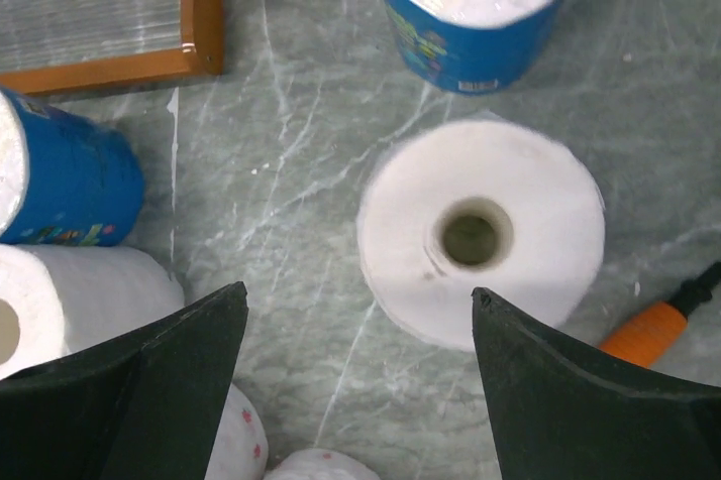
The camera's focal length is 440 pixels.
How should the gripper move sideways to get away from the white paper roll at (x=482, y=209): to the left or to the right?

left

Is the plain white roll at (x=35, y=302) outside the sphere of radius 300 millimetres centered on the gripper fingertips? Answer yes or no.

No.

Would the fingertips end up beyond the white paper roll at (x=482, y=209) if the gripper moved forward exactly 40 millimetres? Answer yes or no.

No.

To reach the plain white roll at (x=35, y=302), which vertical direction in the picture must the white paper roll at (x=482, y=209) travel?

down

